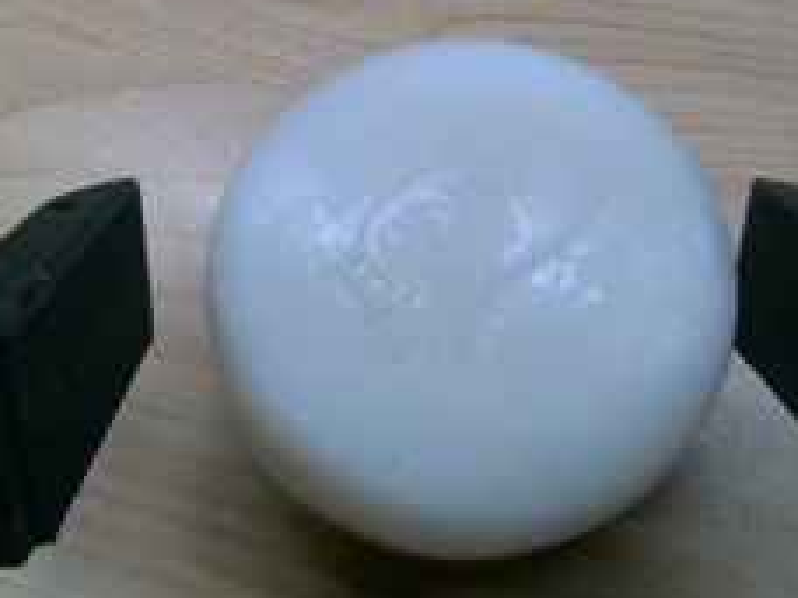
Operator: Am I right that the round white soap bar is wider than 10 cm?
A. Yes
B. No
Robot: B
Operator: How far off is the round white soap bar from whoever took this picture?
A. 8.7 cm
B. 13.1 cm
Robot: A
